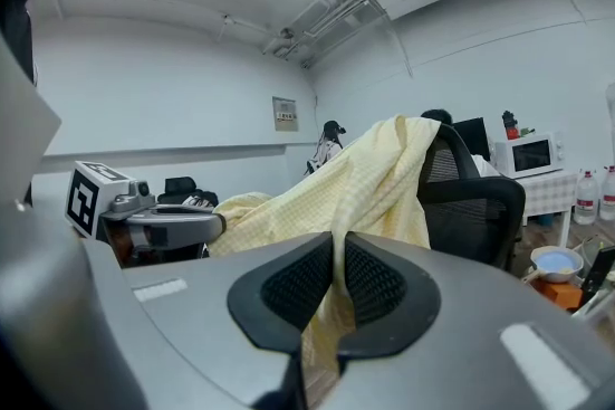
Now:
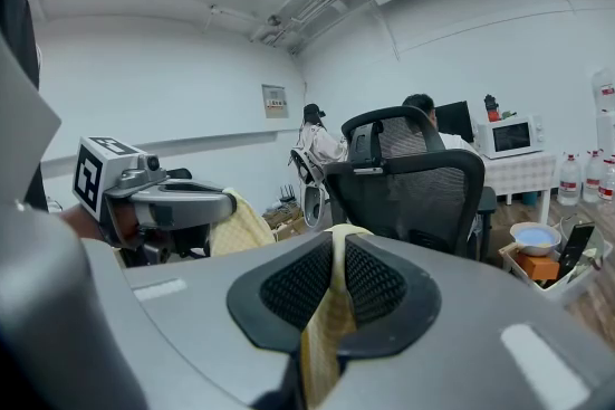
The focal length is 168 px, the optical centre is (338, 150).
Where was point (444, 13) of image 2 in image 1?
[457, 28]
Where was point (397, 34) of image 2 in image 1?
[410, 49]
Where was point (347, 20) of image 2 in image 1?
[360, 35]
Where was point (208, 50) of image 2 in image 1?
[220, 60]
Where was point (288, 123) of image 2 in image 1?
[297, 136]
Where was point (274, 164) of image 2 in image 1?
[281, 177]
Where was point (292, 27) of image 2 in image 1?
[305, 41]
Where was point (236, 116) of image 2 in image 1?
[245, 127]
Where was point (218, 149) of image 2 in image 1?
[225, 159]
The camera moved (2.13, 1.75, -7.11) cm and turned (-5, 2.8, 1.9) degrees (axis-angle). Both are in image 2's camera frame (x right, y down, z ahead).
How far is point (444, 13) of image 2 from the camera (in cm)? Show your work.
Same point in image 1: (457, 28)
Lens distortion: too large to triangulate
Depth ~ 160.8 cm
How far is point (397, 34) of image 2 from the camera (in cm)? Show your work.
Same point in image 1: (410, 49)
Lens distortion: too large to triangulate
Depth ~ 201.3 cm
